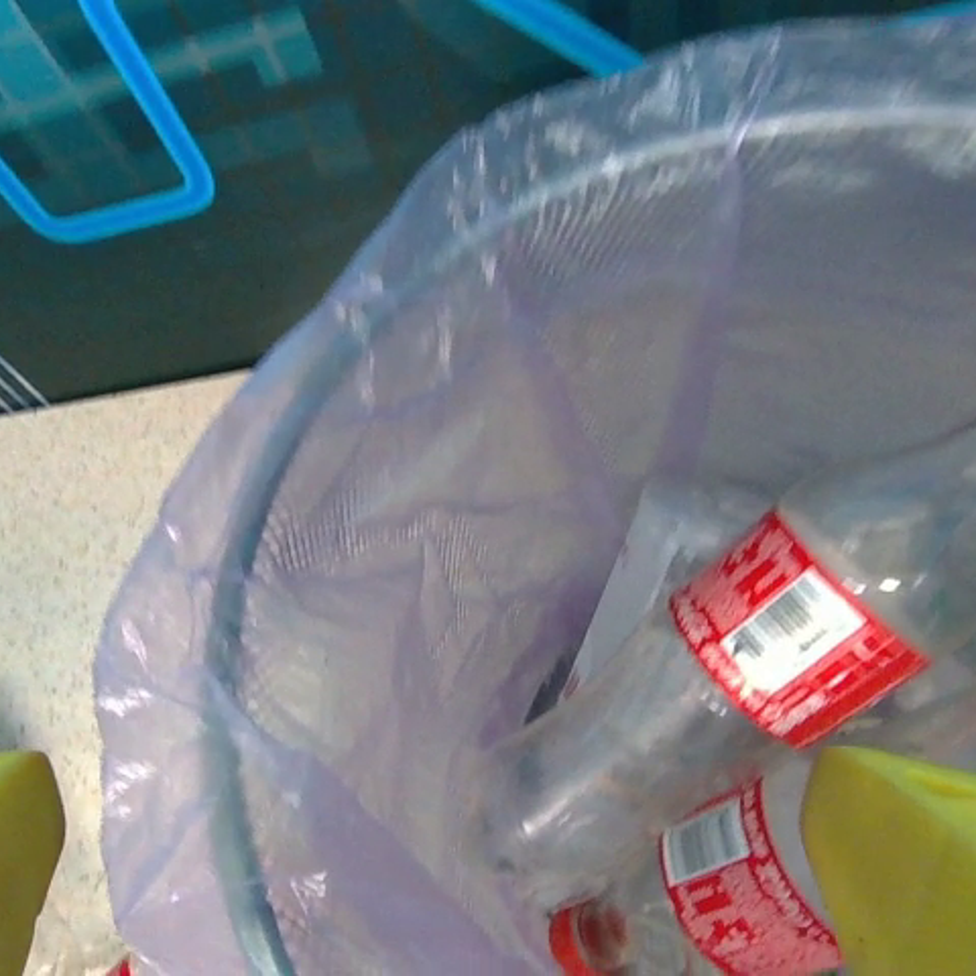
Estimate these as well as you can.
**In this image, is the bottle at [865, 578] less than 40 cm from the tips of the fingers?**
Yep

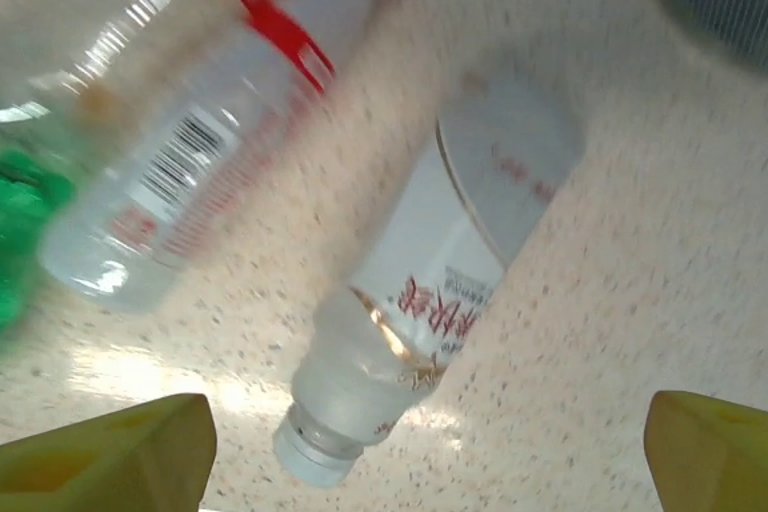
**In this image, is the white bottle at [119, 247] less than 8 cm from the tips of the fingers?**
Nope

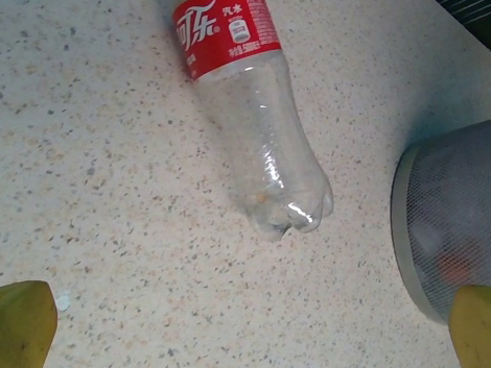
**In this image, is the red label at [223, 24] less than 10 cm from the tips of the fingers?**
Nope

